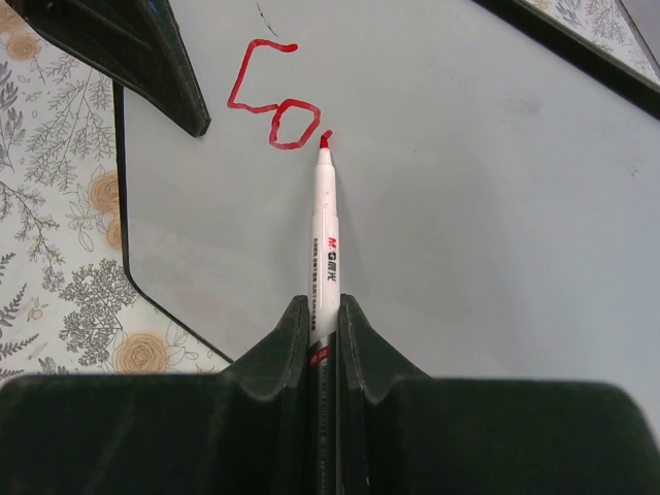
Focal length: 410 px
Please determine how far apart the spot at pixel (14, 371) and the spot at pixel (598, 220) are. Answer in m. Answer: 0.387 meters
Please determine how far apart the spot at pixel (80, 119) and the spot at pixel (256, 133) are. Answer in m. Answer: 0.290 meters
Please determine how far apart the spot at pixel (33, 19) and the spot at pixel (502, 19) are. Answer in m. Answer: 0.173 meters
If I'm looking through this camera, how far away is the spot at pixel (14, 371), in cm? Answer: 30.8 centimeters
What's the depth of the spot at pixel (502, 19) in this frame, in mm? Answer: 104 millimeters
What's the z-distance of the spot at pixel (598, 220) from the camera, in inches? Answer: 4.6 inches
